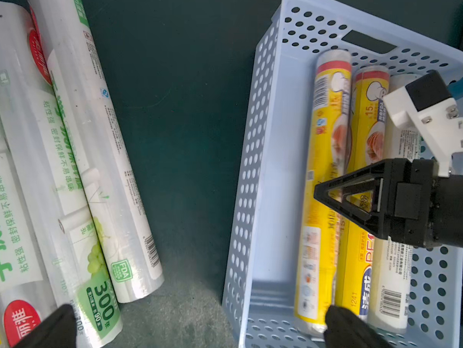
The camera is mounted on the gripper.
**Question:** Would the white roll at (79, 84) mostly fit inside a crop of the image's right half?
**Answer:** no

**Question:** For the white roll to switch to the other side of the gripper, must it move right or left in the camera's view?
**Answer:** right

